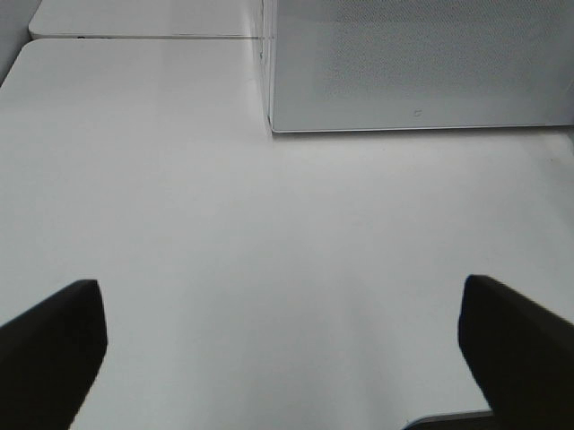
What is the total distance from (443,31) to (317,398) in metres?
0.39

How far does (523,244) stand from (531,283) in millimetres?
49

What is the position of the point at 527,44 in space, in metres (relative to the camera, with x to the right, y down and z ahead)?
(0.269, -0.168, 0.496)

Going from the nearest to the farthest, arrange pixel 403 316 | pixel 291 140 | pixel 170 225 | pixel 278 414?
pixel 278 414 < pixel 403 316 < pixel 170 225 < pixel 291 140

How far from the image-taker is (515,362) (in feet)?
0.32

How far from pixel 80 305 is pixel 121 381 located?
0.989ft

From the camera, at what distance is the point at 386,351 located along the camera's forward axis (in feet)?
1.28

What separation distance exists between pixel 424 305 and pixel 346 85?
0.849 feet

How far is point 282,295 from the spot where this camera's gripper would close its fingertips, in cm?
31.0

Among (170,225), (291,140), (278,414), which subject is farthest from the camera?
(291,140)

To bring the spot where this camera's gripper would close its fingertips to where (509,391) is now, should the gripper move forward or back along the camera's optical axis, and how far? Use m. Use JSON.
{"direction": "back", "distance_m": 0.020}

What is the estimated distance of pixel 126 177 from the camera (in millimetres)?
523

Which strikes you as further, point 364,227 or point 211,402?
point 364,227

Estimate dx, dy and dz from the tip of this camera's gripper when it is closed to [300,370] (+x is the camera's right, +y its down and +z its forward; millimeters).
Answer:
(12, 116, 255)

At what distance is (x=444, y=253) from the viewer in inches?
18.16

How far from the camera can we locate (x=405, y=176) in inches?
21.19

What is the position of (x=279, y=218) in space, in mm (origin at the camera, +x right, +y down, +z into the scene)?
(-7, 25, 487)

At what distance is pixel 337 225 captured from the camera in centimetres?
48.1

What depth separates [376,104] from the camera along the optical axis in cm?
54.1

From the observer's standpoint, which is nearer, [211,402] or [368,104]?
[211,402]

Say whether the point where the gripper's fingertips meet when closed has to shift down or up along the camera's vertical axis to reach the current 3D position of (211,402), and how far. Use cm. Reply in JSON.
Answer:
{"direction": "down", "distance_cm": 13.4}

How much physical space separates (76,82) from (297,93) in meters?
0.35

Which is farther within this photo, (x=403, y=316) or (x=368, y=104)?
(x=368, y=104)

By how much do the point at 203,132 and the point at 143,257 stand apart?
0.665 ft

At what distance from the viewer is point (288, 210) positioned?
19.52 inches

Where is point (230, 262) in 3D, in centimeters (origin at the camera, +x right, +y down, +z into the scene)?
(-5.5, 6.8, 44.6)

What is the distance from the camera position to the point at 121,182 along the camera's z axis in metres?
0.52
